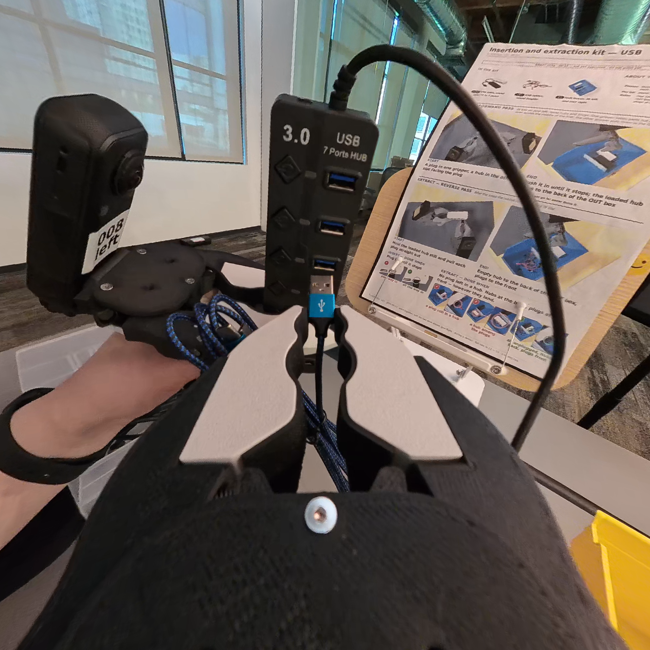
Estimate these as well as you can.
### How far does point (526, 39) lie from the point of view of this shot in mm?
The estimated depth of point (526, 39) from the camera is 4537 millimetres.

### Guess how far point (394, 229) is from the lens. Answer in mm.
Point (394, 229) sits 435 millimetres from the camera.

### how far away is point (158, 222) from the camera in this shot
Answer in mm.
Point (158, 222) is at a depth of 2601 millimetres.

